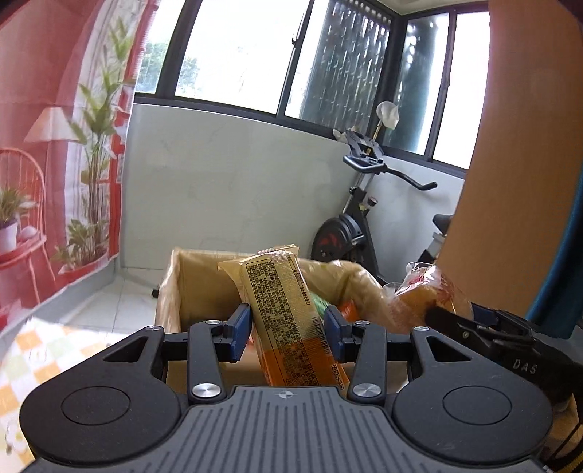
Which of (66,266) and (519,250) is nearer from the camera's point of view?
(519,250)

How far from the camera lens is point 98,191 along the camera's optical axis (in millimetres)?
971

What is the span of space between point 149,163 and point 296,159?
0.881 m

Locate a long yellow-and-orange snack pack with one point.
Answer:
(287, 320)

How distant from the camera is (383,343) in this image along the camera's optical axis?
0.274 feet

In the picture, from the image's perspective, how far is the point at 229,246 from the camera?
167.6 centimetres

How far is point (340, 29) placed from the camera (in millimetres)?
1512

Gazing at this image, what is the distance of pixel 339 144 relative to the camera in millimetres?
1698

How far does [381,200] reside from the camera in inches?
63.28

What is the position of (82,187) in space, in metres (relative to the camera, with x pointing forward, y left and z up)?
(0.857, 0.850, 0.231)

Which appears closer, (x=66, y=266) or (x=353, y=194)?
(x=66, y=266)

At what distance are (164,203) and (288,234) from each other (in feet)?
2.692

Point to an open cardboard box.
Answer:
(192,291)

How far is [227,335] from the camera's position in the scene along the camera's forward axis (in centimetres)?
9.9

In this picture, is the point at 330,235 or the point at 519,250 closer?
the point at 519,250

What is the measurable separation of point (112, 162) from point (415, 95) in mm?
1918

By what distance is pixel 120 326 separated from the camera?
3.322 feet

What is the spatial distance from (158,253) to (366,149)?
4.419 ft

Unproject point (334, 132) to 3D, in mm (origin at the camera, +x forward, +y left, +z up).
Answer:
(1671, -292, 736)
